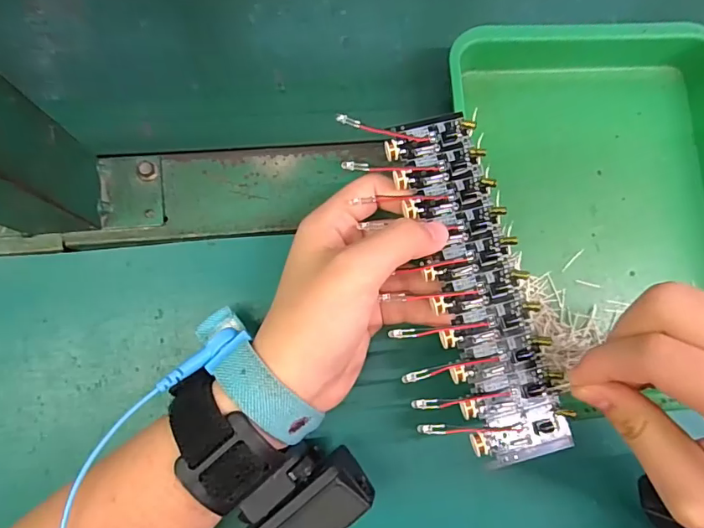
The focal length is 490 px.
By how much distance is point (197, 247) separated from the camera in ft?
0.865

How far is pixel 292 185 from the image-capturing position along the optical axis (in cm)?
27.3

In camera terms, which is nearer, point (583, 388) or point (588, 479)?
point (583, 388)

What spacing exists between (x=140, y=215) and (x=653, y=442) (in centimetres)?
25.9

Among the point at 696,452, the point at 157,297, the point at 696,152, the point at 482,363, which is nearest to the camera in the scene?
the point at 696,452

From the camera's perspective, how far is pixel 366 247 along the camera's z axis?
19.5 centimetres

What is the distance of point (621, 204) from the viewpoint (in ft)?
0.934

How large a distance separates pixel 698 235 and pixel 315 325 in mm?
243

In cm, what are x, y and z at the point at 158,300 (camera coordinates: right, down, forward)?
(-10.3, 2.0, 25.9)

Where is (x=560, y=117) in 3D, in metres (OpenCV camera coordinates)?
(0.123, -0.086, 0.286)

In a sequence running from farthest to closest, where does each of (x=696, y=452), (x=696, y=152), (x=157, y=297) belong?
(x=696, y=152), (x=157, y=297), (x=696, y=452)

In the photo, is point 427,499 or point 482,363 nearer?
point 482,363

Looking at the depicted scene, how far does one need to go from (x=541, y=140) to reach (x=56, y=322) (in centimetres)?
28.7

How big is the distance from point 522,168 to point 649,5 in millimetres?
351

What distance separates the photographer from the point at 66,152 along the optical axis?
0.225 metres

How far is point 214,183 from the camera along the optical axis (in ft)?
0.885

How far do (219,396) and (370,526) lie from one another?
0.415 ft

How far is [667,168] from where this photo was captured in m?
0.292

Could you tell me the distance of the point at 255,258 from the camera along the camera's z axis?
266 mm

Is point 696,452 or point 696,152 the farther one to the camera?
point 696,152

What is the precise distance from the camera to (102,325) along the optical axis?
255 mm

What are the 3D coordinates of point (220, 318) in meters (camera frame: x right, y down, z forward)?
(-0.062, 0.026, 0.228)
